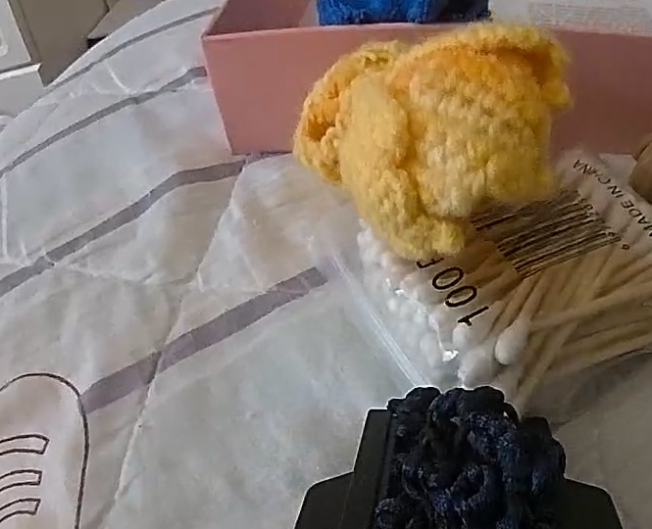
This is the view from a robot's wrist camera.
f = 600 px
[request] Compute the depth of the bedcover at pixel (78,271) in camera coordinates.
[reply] 22.6 cm
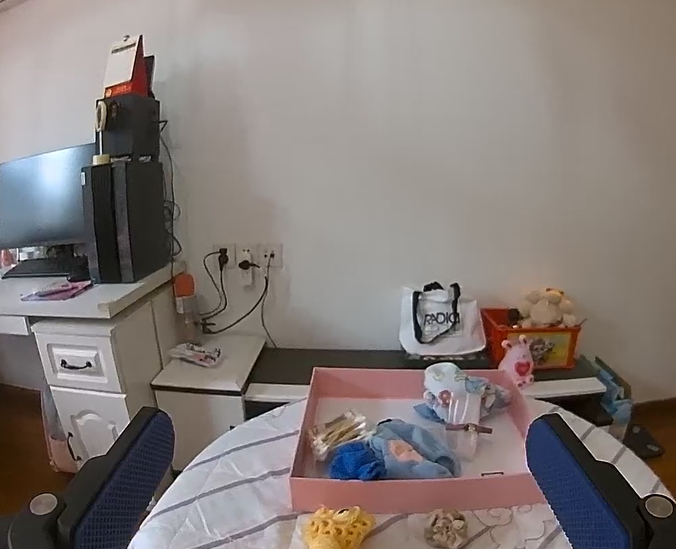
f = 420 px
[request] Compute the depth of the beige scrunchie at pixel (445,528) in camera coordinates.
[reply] 41.9 cm
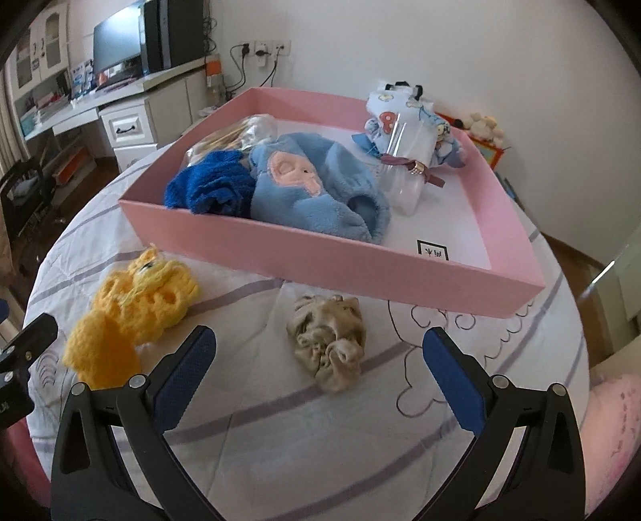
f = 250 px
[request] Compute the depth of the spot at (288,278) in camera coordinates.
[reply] 14.7 cm
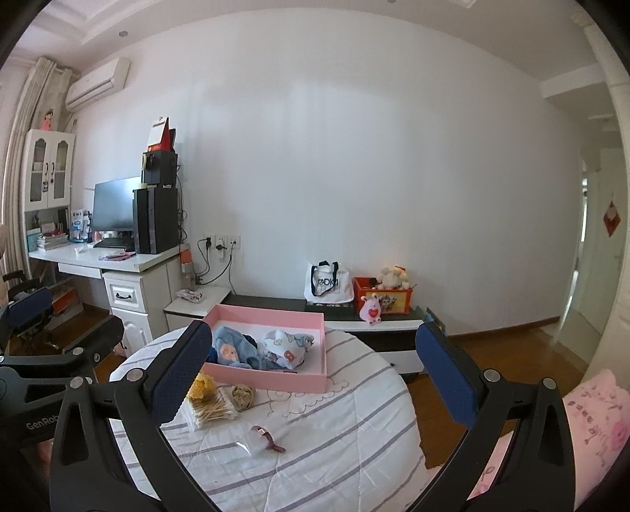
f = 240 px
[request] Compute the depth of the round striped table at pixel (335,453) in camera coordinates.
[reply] 25.1 cm
